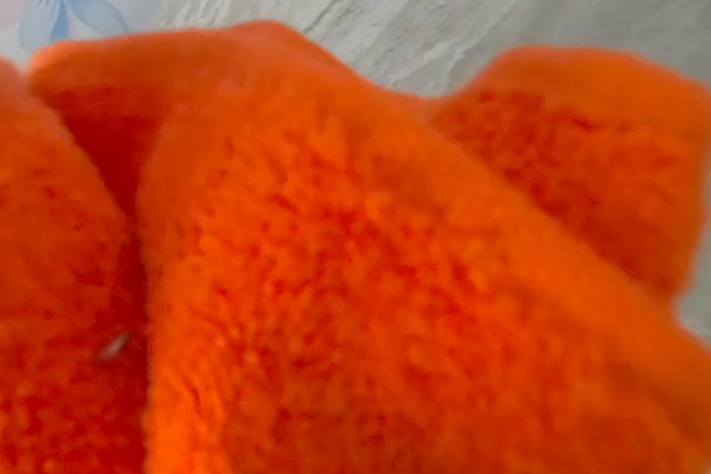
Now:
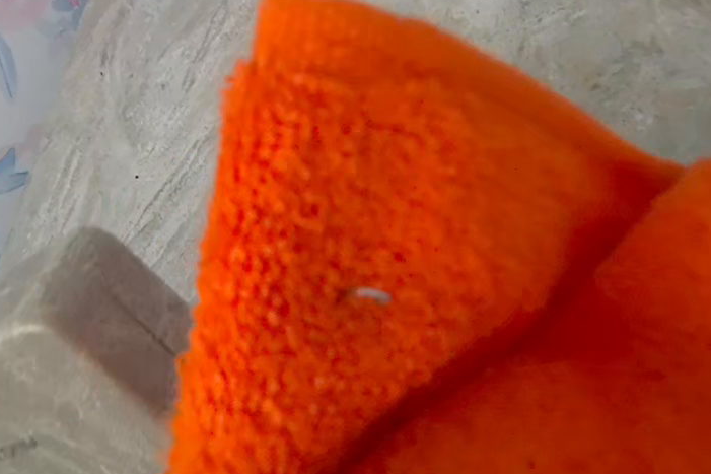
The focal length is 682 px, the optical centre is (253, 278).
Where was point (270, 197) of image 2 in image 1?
moved
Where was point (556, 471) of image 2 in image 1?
moved
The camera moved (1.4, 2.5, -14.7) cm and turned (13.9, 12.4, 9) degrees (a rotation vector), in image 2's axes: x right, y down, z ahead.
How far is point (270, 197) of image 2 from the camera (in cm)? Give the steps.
Same point in image 1: it moved, so can't triangulate
Depth by eye ≈ 7.2 cm
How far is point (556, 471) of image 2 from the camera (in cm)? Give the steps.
Same point in image 1: it moved, so can't triangulate
Depth by eye ≈ 6.6 cm
